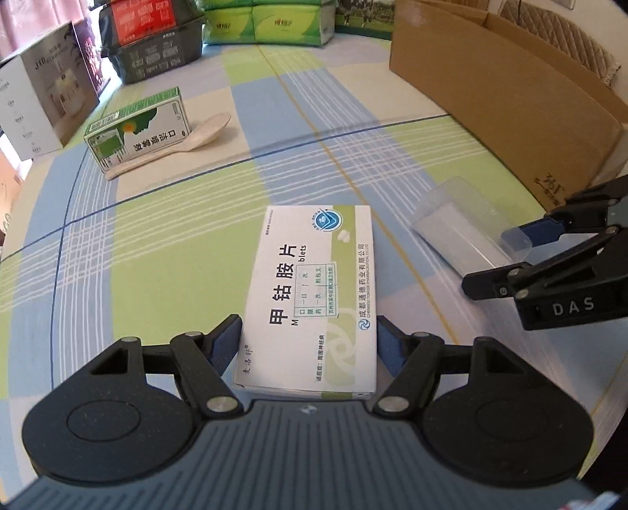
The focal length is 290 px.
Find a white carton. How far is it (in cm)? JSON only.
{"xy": [308, 340], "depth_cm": 13.5}
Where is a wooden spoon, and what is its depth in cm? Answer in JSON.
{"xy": [206, 132], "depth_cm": 27.5}
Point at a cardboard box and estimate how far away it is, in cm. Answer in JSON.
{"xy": [524, 114], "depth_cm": 20.5}
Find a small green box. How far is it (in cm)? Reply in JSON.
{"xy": [149, 124], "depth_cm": 25.3}
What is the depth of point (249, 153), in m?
0.271
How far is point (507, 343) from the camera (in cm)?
16.0
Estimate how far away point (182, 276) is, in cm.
19.9
